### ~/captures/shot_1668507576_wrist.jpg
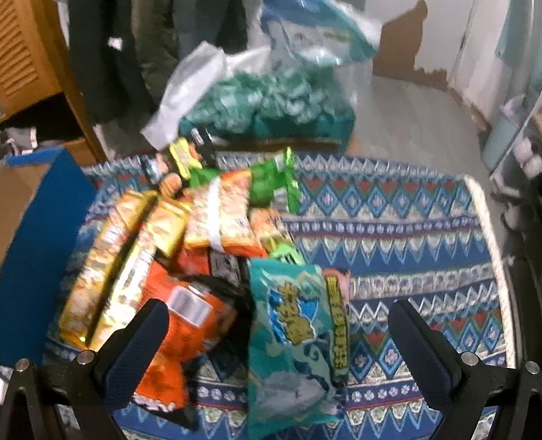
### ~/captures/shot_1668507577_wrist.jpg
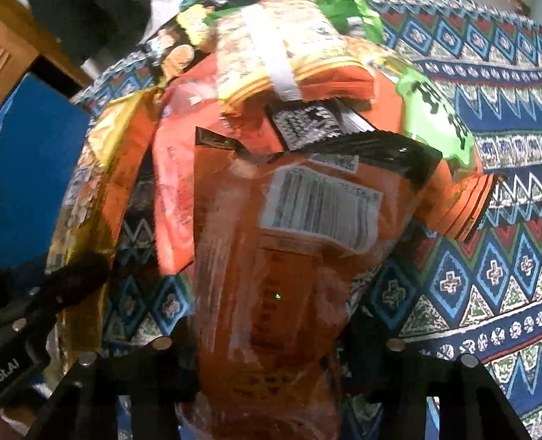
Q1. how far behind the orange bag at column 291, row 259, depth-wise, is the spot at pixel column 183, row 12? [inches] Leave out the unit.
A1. 4.3

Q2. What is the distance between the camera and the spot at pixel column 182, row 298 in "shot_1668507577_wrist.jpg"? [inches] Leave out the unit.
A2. 6.4

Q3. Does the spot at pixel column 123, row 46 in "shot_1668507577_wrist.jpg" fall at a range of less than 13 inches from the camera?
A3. nope

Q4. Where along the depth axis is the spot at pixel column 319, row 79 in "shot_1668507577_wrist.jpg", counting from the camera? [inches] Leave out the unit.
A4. 4.1

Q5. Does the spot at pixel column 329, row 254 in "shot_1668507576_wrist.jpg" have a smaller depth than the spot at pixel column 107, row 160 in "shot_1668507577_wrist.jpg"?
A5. nope

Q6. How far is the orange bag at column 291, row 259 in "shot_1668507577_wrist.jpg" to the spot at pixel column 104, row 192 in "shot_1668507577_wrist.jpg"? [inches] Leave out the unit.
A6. 4.3

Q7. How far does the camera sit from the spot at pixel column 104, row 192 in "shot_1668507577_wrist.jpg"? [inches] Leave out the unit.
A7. 4.8

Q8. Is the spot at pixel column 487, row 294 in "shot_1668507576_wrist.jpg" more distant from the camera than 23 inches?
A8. nope

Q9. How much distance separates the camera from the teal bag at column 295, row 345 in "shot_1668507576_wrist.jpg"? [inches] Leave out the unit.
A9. 7.8

